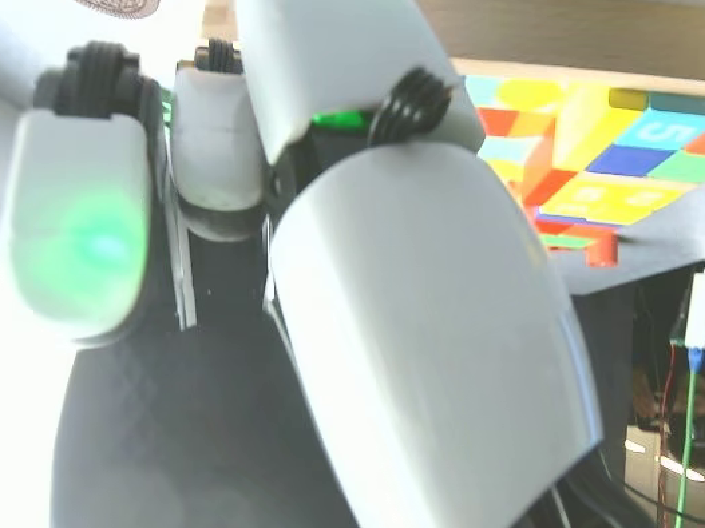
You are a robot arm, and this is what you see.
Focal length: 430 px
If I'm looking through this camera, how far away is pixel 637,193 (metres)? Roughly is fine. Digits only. 0.22
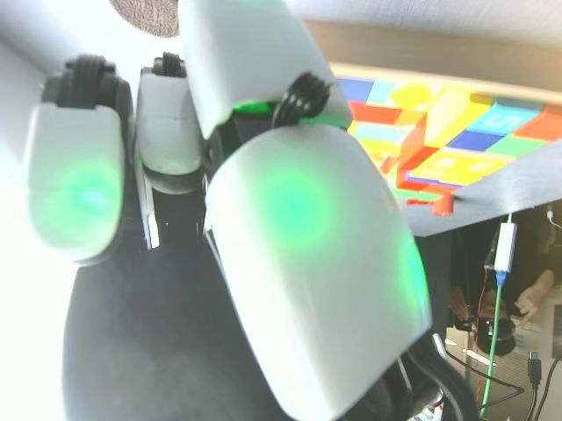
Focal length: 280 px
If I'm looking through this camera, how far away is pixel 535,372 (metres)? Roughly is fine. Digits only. 0.38
